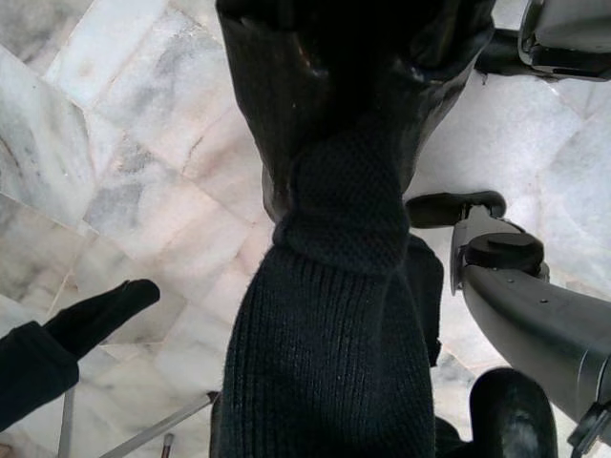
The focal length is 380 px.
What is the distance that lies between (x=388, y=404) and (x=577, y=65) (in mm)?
380

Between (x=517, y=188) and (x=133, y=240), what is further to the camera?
(x=133, y=240)

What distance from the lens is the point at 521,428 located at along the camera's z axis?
0.278 ft

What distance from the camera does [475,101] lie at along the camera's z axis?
628mm

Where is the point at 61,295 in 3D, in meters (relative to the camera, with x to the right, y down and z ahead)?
(-0.619, 0.153, 0.962)

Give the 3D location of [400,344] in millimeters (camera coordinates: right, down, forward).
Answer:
(19, 22, 77)

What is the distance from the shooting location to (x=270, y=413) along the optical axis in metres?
0.065

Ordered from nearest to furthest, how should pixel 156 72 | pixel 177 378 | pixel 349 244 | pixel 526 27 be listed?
pixel 349 244
pixel 526 27
pixel 156 72
pixel 177 378

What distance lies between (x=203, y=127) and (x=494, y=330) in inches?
25.34

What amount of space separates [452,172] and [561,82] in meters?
0.210

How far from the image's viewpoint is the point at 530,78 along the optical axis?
0.606 meters

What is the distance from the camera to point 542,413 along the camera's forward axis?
8.7cm

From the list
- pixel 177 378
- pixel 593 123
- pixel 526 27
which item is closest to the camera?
pixel 526 27

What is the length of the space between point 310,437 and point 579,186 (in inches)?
29.42

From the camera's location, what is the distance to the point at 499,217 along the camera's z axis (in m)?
0.640

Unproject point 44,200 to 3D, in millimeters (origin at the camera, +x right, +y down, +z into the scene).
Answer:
(-606, -79, 879)

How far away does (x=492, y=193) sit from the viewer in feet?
2.141

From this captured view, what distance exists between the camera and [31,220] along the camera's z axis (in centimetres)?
90.3

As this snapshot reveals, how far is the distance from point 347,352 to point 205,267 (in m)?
0.828

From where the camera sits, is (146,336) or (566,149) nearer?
(566,149)

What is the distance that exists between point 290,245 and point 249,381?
0.025m

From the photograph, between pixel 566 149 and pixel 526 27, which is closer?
pixel 526 27

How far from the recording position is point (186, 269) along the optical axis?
0.872 m
